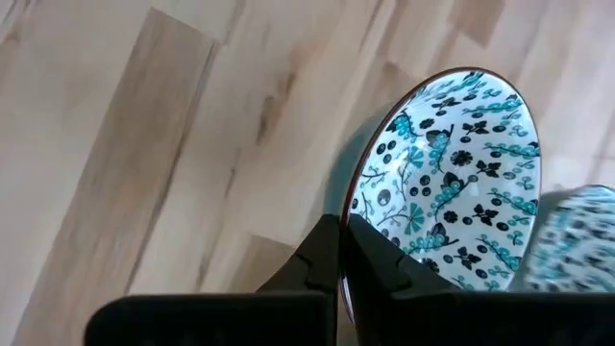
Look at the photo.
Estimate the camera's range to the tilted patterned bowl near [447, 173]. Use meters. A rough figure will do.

0.17 meters

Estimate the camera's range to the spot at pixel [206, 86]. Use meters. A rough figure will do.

0.18 meters

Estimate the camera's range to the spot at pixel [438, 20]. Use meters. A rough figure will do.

0.23 meters

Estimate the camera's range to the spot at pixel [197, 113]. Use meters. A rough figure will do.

0.18 meters

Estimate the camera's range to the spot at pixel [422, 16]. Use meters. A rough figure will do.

0.22 meters

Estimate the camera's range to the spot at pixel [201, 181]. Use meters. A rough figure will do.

0.19 meters

